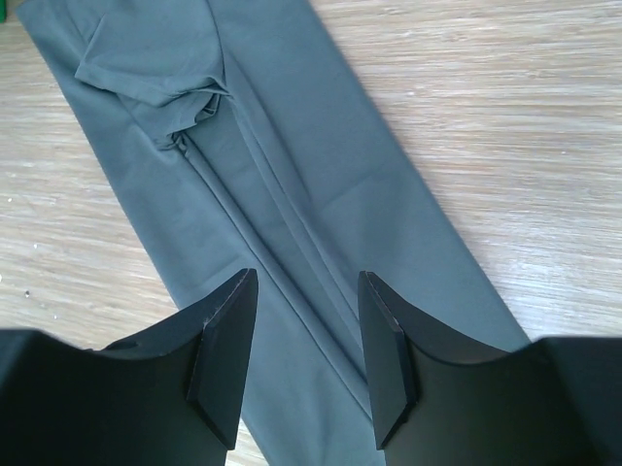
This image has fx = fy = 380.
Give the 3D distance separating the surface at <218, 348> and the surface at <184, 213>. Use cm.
approx. 25.7 cm
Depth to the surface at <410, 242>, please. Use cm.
approx. 26.9 cm
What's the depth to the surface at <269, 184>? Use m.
approx. 0.300 m
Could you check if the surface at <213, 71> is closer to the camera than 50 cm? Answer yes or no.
yes
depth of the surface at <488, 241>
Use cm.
approx. 25.4 cm
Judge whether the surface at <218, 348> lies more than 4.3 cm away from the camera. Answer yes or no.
yes
